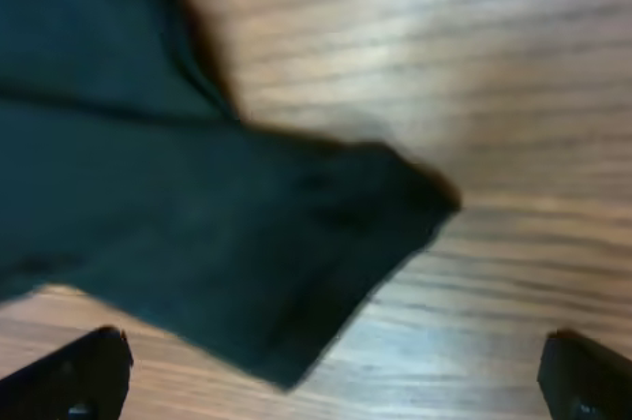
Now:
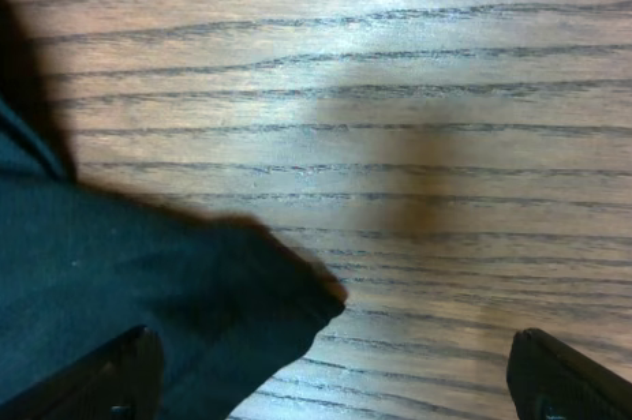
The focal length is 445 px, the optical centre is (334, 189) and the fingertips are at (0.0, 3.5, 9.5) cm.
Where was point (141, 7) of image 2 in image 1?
out of view
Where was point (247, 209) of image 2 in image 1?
[375, 132]
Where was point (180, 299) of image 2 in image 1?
[331, 207]
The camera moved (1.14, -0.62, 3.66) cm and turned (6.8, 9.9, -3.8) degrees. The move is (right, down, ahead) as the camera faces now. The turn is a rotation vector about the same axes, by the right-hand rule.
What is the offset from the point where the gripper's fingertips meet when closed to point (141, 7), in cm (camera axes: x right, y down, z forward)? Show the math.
Same point in image 1: out of view, so can't triangulate
Depth ≈ 11.4 cm
Right of the camera = (x − centre x) × depth ÷ focal length = (141 − 334) × 11.4 ÷ 445 = -4.9 cm
Down from the camera = (y − centre y) × depth ÷ focal length = (7 − 189) × 11.4 ÷ 445 = -4.7 cm
Offset = (right, down, depth) − fingertips = (-4.9, -4.7, 11.4) − (0.0, 3.5, 9.5) = (-4.9, -8.2, 1.9) cm
Between the fingers? no
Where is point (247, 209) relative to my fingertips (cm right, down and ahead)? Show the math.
Same point in image 1: (375, 132)
Lens distortion: small
Without the rotation = (375, 132) rotated by (-6.8, -9.9, 3.8) degrees = (300, 186)
Disparity in x = 300 − 247 = 53 px
Pixels from centre = 300 − 334 = -34 px
Depth = (focal length × move right − pixels from centre × move ahead) ÷ disparity = (445 × 1.14 − (-34) × 3.66) ÷ 53 = (507.3 − (-124.44)) ÷ 53 = 631.74 ÷ 53 = 11.9 cm
Right of the camera = (x − centre x) × depth ÷ focal length = (247 − 334) × 11.9 ÷ 445 = -2.3 cm
Down from the camera = (y − centre y) × depth ÷ focal length = (209 − 189) × 11.9 ÷ 445 = 0.5 cm
Offset = (right, down, depth) − fingertips = (-2.3, 0.5, 11.9) − (0.0, 3.5, 9.5) = (-2.3, -3.0, 2.4) cm
Between the fingers? no
